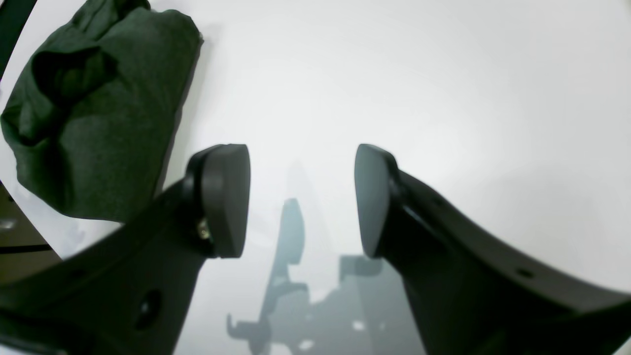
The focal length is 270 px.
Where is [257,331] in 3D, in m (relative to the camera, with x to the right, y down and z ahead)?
(-0.046, 0.120, 0.210)

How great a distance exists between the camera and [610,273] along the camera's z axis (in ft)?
0.491

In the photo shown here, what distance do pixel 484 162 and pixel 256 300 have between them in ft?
0.631

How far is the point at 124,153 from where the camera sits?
0.677 feet

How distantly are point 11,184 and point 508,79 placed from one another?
0.533 meters

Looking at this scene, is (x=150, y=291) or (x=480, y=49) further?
(x=480, y=49)

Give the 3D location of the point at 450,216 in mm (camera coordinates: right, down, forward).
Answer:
(34, 10, 68)

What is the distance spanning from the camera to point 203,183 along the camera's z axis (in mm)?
80

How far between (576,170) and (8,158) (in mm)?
578

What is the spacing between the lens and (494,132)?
0.569 feet

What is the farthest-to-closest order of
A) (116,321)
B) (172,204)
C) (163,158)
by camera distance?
(163,158) → (172,204) → (116,321)

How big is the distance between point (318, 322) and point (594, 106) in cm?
22.5

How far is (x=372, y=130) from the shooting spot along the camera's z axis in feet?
0.649

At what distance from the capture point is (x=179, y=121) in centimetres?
25.4

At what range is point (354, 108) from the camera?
8.03 inches

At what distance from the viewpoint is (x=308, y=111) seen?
215 mm

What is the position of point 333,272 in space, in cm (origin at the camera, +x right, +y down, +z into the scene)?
(1.4, 6.9, 19.7)

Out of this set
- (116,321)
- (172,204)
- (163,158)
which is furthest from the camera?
(163,158)

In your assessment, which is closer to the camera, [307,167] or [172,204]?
[172,204]

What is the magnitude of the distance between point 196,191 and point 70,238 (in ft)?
1.031

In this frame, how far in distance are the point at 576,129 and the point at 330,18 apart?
0.607ft

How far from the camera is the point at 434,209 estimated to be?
0.232ft

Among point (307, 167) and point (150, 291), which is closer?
point (150, 291)
